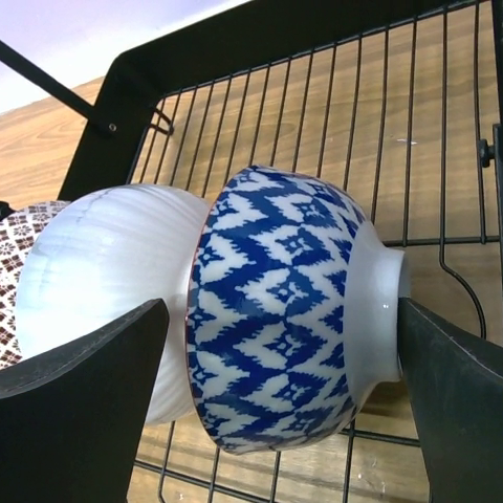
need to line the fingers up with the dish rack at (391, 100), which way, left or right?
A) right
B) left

A

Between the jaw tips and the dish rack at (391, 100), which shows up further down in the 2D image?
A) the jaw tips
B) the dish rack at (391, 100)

A

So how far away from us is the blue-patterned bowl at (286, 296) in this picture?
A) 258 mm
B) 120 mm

B

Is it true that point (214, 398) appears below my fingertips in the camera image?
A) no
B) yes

B

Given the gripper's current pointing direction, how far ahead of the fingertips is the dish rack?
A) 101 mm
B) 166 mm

B

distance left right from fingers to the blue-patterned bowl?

Right 3 mm

